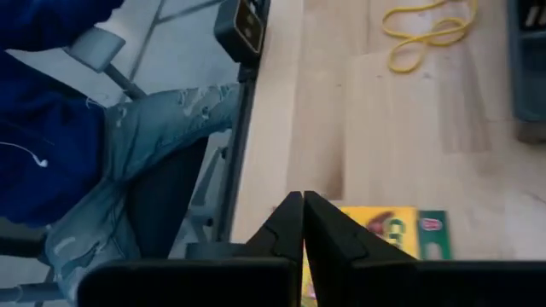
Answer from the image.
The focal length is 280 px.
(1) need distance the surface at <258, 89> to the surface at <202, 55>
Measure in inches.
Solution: Straight line: 65.0 inches.
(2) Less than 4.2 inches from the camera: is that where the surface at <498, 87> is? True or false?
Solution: false
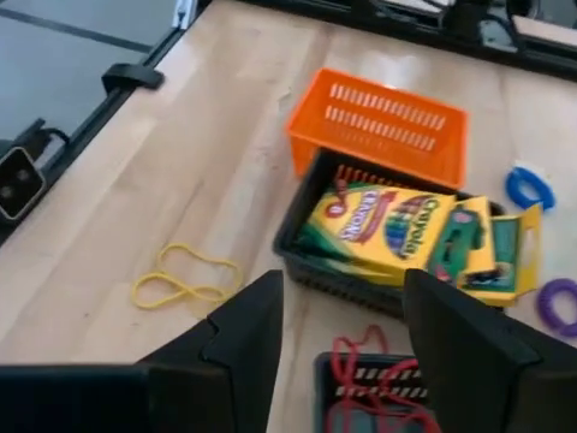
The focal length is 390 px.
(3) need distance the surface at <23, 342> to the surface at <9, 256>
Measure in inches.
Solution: Straight line: 2.8 inches.
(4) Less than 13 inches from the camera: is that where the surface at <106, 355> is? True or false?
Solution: true
